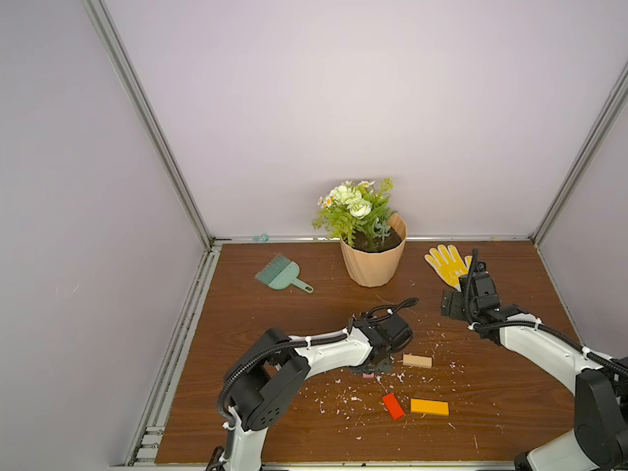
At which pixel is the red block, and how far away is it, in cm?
(393, 405), 86.1 cm
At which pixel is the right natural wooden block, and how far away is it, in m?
(420, 361), 0.932 m
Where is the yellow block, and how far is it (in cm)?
(427, 406), 85.7 cm
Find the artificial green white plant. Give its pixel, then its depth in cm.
(364, 218), 87.6 cm
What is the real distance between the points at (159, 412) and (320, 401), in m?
0.414
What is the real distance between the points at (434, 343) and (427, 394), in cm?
14.8
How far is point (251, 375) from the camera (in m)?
0.518
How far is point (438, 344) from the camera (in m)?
0.972
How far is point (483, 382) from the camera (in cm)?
91.3
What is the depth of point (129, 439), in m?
0.872
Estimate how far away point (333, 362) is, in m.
0.588
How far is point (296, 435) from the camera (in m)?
0.839
